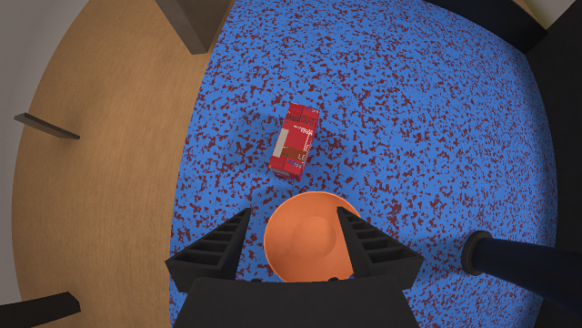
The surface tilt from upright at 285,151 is 90°.
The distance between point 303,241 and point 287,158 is 13.1 cm.
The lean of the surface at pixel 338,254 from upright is 51°.
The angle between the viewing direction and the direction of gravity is 12°.
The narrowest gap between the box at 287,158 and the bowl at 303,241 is 1.9 cm.
